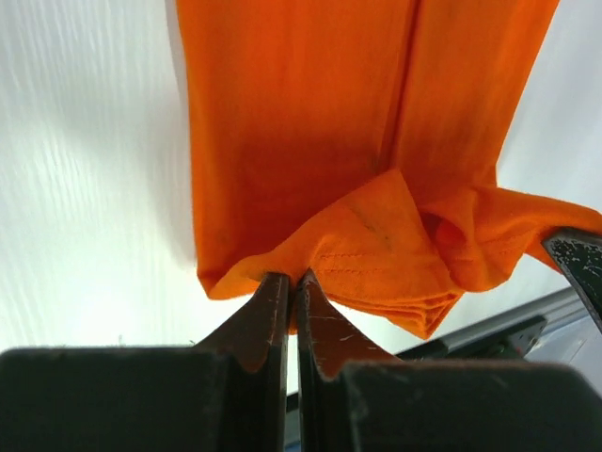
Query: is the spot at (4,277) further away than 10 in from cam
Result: No
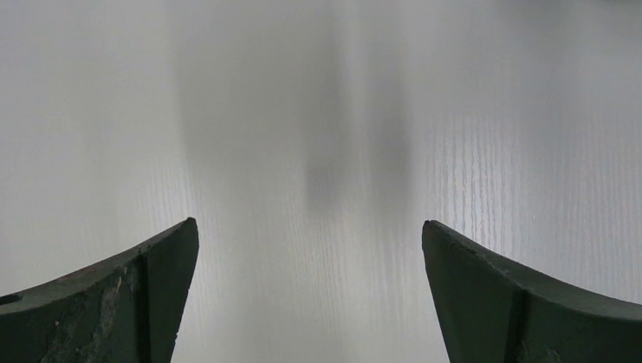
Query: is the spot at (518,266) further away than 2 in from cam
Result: Yes
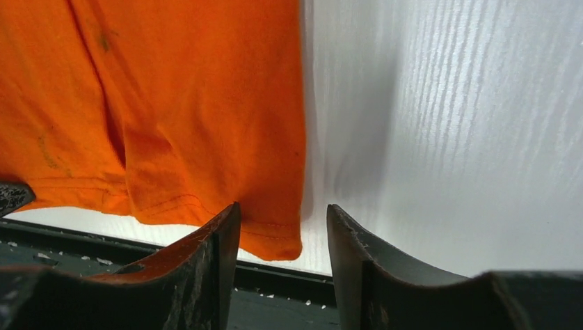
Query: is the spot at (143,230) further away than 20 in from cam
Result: No
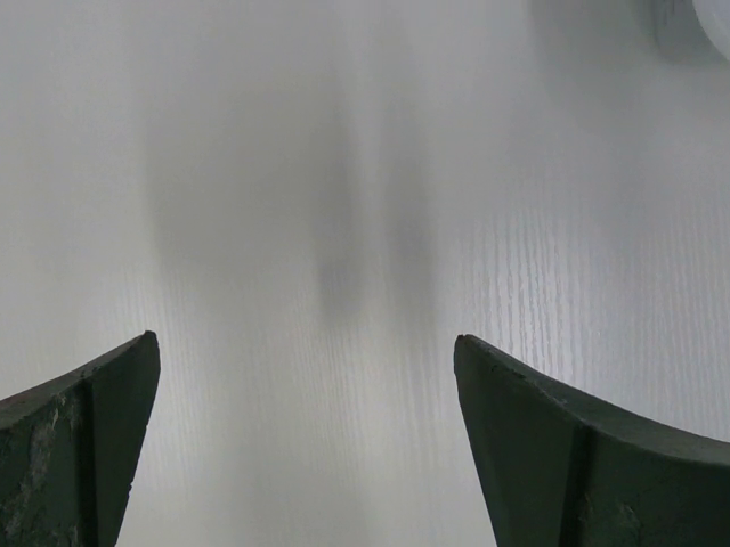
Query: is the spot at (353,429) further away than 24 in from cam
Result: No
